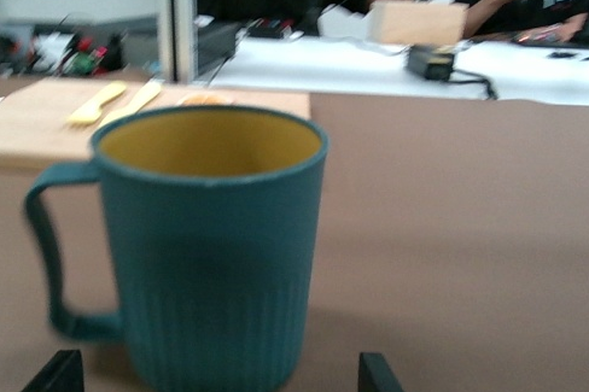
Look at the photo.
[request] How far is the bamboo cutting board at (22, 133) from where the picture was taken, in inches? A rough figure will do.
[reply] about 16 inches
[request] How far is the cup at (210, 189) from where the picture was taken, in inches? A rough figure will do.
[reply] about 5 inches
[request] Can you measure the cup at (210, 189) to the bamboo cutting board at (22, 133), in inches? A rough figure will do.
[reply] about 13 inches
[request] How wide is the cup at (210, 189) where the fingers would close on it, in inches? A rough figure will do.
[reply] about 4 inches
